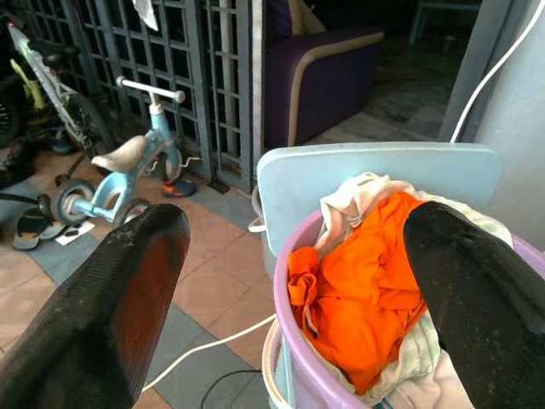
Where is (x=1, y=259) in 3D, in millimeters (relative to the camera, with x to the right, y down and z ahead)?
(-900, 182, 1133)

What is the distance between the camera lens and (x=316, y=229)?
0.446 metres

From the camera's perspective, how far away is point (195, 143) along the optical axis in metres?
1.455

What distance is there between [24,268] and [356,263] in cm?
117.4

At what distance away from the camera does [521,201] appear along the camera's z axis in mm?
868

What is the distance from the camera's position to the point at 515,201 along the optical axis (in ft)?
2.870

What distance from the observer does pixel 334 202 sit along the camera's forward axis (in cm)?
44.3

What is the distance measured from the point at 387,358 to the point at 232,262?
85.0 centimetres

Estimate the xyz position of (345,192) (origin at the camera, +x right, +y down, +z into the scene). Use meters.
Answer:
(0.091, -0.014, 0.449)

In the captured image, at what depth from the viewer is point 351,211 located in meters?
0.447

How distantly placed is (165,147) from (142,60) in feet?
1.308

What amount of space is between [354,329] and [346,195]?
17.5 cm

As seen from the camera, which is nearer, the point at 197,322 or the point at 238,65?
the point at 197,322

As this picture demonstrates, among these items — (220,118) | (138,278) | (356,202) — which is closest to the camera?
(138,278)

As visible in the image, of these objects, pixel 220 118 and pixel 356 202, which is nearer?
pixel 356 202

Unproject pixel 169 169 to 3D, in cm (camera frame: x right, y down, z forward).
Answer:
(-42.9, -13.9, 141.5)

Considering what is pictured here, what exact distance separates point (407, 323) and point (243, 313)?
732mm

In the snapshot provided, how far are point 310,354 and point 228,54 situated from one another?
110.7 cm

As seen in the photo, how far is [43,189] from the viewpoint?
55.37 inches

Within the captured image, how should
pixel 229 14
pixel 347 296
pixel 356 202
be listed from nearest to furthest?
pixel 347 296 → pixel 356 202 → pixel 229 14

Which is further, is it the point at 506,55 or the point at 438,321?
the point at 506,55

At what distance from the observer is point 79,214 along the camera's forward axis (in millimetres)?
1239

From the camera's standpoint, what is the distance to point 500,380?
64mm
